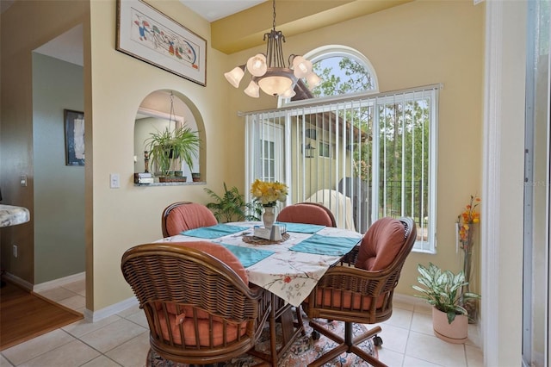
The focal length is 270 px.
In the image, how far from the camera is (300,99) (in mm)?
3484

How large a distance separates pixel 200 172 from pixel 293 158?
50.5 inches

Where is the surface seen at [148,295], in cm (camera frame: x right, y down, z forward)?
(-58, 51, 124)

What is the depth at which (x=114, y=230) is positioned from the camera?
99.8 inches

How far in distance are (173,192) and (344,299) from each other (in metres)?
2.33

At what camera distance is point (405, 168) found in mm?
2674

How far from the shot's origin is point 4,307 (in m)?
2.57

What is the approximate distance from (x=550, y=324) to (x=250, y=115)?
3303 mm

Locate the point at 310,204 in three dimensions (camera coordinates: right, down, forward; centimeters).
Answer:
(35, 21, 273)

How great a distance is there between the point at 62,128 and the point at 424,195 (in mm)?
4047

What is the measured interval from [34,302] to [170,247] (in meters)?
2.68

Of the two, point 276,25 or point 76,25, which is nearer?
point 76,25

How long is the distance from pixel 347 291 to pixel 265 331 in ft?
3.00

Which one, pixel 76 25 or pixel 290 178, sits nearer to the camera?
pixel 76 25

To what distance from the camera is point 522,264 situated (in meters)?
1.42

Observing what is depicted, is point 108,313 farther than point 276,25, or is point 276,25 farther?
point 276,25

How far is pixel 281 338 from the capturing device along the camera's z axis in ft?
6.58

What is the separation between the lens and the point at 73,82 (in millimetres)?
3285

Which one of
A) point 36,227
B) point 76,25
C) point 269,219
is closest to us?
point 269,219

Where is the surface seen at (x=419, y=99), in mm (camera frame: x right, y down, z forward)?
(1391, -810, 2611)

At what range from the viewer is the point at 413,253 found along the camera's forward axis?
266 centimetres

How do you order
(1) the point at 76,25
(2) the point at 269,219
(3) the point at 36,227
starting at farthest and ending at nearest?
(3) the point at 36,227, (1) the point at 76,25, (2) the point at 269,219

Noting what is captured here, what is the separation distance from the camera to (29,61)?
2.93 meters
